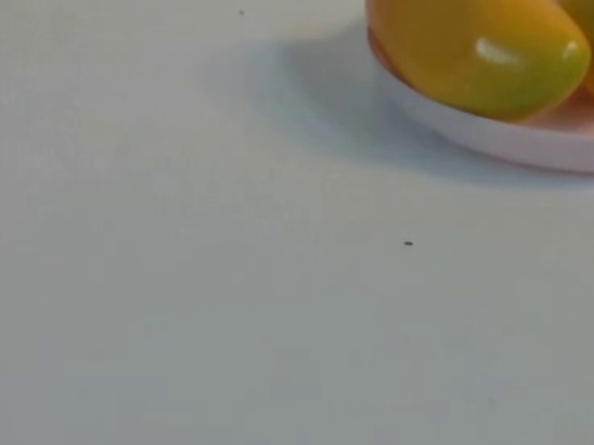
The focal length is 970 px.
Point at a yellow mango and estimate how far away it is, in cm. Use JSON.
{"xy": [477, 34], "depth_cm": 33.1}
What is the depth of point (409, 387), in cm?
25.9
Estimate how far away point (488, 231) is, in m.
0.305
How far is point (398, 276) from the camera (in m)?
0.292
